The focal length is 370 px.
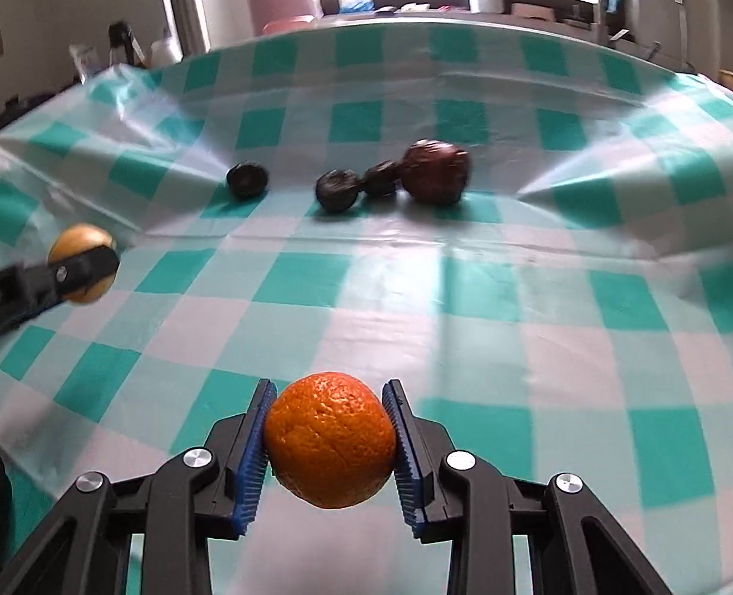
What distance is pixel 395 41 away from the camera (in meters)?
0.355

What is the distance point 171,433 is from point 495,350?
0.176 metres

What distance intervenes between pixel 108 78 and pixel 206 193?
0.254 metres

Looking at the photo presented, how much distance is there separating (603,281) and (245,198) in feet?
1.100

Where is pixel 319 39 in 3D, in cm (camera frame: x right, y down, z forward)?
(-5.0, -32.5, 37.1)

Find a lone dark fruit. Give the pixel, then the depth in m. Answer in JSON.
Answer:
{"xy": [247, 181], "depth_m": 0.344}

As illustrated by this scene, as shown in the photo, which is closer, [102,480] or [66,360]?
[102,480]

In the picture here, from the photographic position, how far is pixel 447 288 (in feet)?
0.746

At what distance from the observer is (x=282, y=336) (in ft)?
0.672

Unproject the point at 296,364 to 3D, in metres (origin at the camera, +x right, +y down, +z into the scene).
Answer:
(-0.037, 0.036, 0.189)

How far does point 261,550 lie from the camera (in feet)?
0.377

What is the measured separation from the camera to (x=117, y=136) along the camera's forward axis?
310 mm

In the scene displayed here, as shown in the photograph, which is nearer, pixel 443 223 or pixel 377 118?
pixel 443 223

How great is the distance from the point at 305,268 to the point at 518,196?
8.22 inches

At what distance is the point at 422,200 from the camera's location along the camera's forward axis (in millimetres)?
305

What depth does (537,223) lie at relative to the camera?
11.02 inches

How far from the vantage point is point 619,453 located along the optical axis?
131 mm

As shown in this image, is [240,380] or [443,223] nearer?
[240,380]

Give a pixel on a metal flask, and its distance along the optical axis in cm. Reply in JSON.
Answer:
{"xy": [187, 15], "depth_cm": 49.5}

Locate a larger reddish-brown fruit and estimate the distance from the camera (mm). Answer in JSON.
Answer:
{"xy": [436, 170], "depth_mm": 281}
